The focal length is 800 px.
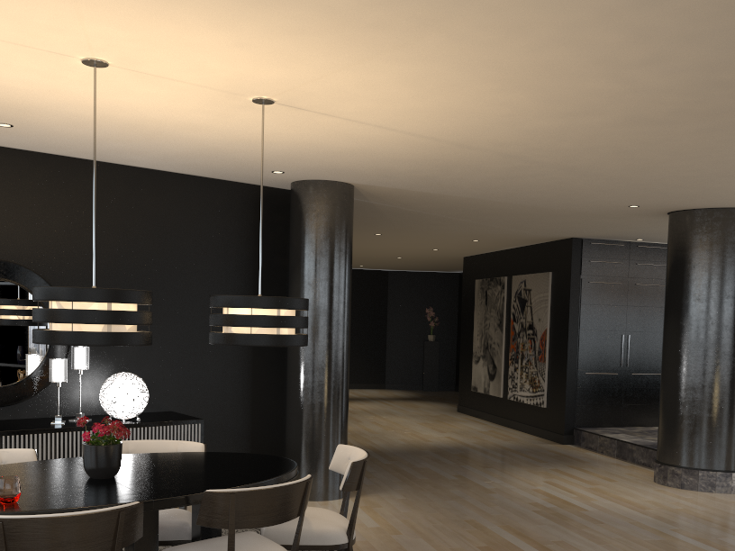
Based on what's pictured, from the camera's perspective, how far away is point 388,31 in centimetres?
336

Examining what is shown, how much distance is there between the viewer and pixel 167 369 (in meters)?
6.60

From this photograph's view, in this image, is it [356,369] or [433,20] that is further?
[356,369]

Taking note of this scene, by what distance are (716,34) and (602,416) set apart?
7.93 meters

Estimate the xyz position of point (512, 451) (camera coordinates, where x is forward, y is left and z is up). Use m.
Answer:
(9.62, -1.79, -2.17)

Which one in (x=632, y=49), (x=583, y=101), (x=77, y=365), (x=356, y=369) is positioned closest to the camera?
(x=632, y=49)

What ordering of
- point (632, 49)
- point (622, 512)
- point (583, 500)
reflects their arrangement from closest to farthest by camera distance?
point (632, 49) → point (622, 512) → point (583, 500)

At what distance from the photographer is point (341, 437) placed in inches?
269

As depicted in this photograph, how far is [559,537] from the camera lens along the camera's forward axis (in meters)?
5.66

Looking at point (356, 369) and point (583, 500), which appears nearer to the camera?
point (583, 500)

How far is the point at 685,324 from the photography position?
25.2ft

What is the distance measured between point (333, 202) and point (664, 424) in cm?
399

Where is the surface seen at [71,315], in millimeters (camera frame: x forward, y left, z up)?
(3577, 1312, -181)

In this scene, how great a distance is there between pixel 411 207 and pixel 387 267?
927 cm

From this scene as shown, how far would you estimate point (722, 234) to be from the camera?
7560 millimetres

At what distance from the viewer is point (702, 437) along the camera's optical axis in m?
7.48

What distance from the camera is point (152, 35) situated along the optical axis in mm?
3522

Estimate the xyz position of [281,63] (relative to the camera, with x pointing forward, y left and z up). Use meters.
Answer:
(3.82, 0.39, 0.97)

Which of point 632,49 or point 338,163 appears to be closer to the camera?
point 632,49

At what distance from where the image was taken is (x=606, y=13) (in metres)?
3.09

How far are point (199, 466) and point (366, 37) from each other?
2.29m

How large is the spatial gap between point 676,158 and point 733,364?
113 inches

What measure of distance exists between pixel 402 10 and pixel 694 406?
5.82 metres
